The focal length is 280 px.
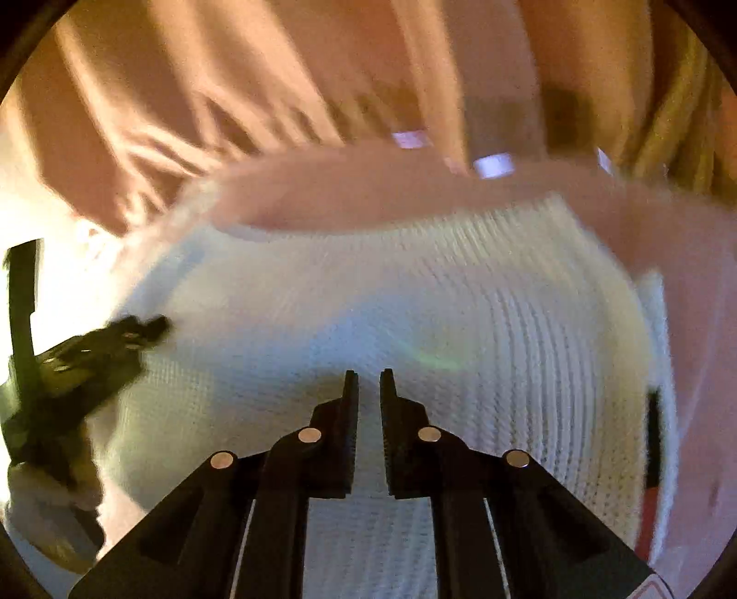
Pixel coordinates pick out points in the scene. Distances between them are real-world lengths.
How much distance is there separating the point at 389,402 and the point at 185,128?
0.427 m

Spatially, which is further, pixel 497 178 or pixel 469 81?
pixel 497 178

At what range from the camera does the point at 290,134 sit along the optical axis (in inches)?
12.69

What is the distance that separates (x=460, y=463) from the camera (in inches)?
2.52

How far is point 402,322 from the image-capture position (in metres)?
0.150

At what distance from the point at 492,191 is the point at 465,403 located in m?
0.189

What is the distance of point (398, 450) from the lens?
74mm

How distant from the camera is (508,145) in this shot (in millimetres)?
207

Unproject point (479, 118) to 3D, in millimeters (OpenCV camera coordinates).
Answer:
(97, -164, 189)

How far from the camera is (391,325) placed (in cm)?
15.1

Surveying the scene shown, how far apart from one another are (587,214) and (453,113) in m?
0.147

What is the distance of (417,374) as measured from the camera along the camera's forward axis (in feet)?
0.432

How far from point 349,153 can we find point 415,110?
0.091m

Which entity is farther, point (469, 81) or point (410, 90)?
point (410, 90)

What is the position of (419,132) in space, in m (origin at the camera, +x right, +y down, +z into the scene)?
(0.059, -0.200, 0.274)

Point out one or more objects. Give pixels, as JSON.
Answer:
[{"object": "thin black strip", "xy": [652, 438]}]

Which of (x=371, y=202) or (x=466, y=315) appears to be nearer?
(x=466, y=315)

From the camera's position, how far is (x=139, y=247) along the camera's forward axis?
36.7 centimetres
